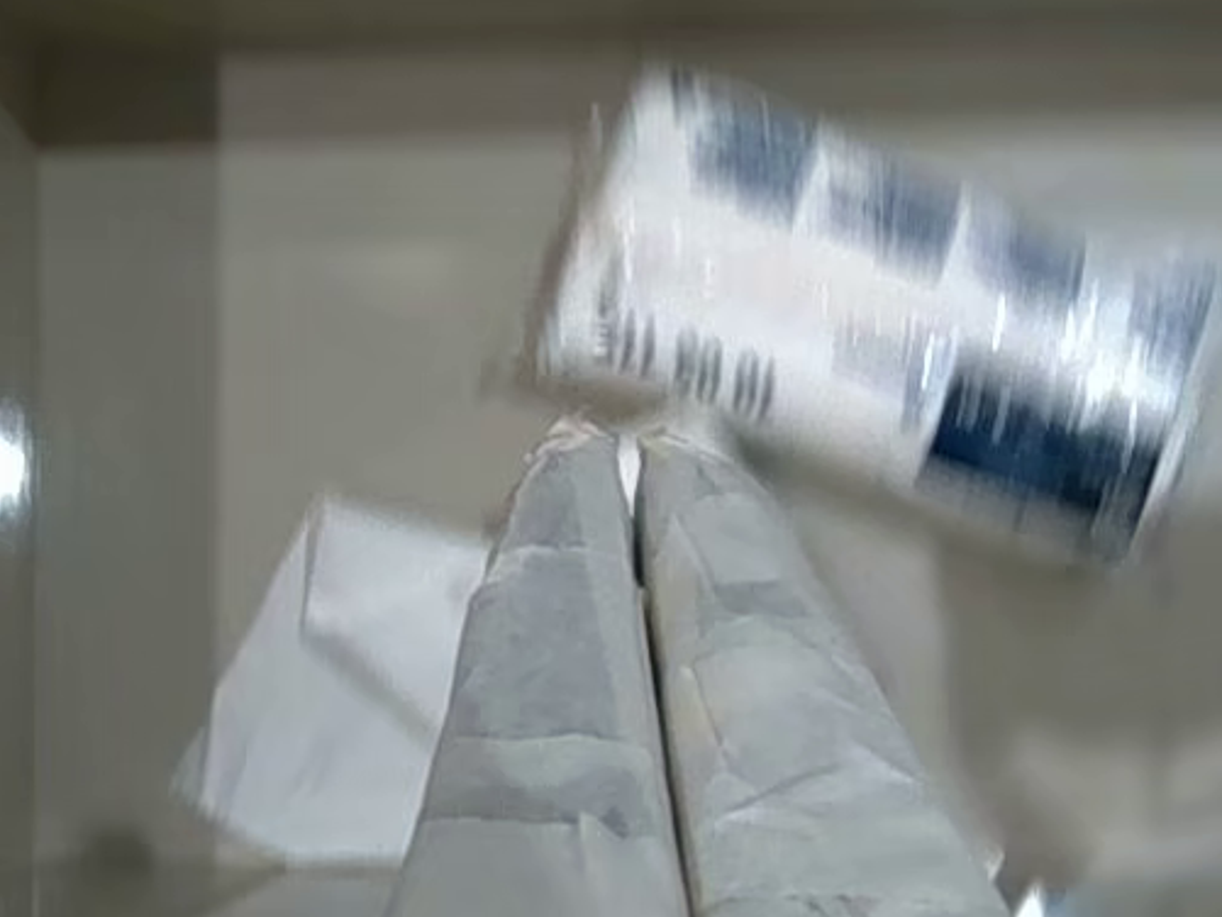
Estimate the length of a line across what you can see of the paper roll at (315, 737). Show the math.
Real span ≈ 11.5 cm
Opposite edges: (277, 860), (386, 511)
Apparent span = √((386 − 277)² + (860 − 511)²) = 366 px
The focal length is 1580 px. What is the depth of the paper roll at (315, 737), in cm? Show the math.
Distance from the camera = focal length × real span / apparent span = 1580 × 11.5 / 366 = 49.6 cm
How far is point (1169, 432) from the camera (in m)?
0.470
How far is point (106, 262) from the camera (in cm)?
52.4
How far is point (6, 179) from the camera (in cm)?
49.2
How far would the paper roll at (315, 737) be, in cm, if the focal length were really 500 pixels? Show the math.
Distance from the camera = focal length × real span / apparent span = 500 × 11.5 / 366 = 15.7 cm
